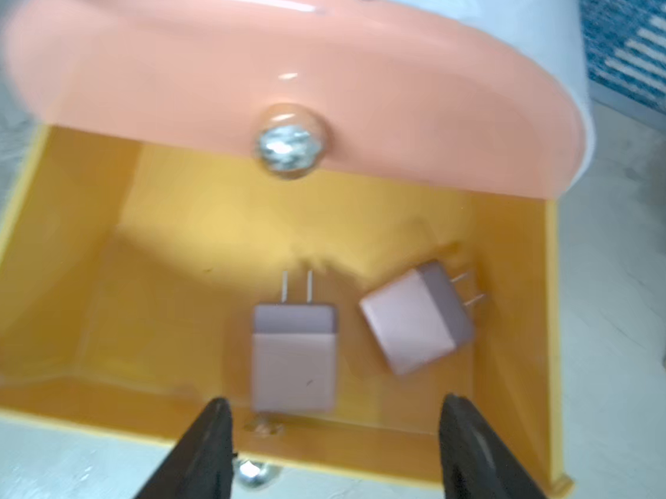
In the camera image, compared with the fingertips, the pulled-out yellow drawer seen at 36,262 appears higher.
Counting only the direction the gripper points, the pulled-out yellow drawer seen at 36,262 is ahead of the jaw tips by 2.9 inches.
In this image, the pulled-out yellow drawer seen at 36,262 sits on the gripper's left.
